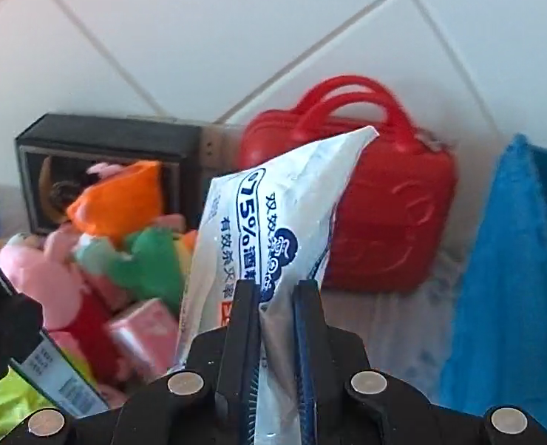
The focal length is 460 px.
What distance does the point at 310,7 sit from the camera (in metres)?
0.59

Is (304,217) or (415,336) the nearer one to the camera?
(304,217)

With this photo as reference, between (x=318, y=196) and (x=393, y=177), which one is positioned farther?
(x=393, y=177)

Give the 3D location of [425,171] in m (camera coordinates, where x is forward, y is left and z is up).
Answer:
(0.552, -0.192, 0.061)

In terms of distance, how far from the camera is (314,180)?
0.443 feet

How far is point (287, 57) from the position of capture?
633 mm

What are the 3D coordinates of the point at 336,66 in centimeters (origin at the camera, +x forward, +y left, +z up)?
(63.6, -9.3, 22.7)

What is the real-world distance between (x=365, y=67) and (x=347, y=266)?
290 mm

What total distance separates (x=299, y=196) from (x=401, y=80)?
57.7cm

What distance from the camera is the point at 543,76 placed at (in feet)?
2.01

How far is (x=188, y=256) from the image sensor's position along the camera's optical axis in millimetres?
488

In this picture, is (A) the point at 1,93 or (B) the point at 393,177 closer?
(B) the point at 393,177

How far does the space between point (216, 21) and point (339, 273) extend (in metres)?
0.40

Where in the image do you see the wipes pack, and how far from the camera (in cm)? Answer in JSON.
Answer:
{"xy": [271, 232], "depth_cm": 13.5}

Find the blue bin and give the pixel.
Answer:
[508, 262]

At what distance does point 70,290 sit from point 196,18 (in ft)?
1.37

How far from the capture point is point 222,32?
61.9cm

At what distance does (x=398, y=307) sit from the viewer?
64.9 cm

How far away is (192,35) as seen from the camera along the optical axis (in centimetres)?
62.4
